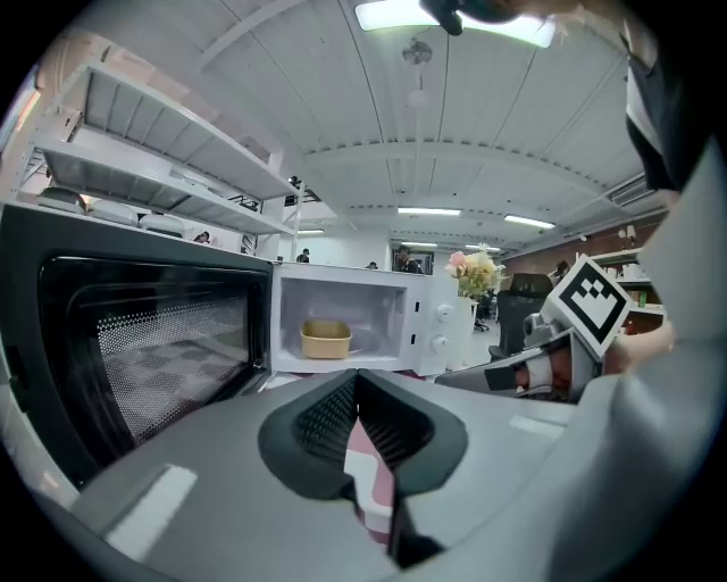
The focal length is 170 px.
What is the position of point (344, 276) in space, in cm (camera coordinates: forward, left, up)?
(35.2, 3.1, 2.2)

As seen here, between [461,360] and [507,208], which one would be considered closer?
[461,360]

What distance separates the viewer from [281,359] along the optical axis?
1.086ft

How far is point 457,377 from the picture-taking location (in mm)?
127

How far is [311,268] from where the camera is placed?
337 mm

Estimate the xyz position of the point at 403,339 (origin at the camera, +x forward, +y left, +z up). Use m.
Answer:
(0.389, -0.105, -0.123)

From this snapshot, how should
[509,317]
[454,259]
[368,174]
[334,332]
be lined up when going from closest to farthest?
1. [454,259]
2. [334,332]
3. [509,317]
4. [368,174]

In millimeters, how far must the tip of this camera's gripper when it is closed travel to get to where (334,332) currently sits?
388

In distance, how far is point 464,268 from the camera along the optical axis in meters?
0.398

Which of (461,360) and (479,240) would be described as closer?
(461,360)

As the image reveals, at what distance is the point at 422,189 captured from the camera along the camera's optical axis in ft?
9.717

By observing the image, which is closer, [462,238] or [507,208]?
[507,208]

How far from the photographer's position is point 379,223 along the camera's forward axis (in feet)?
14.092

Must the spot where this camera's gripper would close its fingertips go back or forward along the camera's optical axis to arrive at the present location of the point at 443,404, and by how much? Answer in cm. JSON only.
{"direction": "back", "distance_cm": 5.2}

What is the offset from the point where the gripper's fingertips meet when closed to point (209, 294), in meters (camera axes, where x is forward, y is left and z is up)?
(0.055, 0.186, 0.044)

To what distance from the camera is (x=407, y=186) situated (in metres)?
2.978

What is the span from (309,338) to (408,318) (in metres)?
0.224

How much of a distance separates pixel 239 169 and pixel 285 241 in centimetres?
406.2

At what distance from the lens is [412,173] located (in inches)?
99.10

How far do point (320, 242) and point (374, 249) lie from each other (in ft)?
5.003

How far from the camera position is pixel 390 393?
0.244ft

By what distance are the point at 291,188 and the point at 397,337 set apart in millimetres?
1716

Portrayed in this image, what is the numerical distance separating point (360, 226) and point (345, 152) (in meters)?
2.330

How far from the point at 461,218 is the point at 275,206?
407.1cm

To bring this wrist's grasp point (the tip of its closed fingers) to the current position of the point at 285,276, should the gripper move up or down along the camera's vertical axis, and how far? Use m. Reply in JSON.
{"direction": "up", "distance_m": 0.075}

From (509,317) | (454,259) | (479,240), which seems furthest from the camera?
(479,240)

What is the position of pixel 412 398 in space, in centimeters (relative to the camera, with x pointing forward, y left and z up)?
(6.7, -2.4, -4.9)
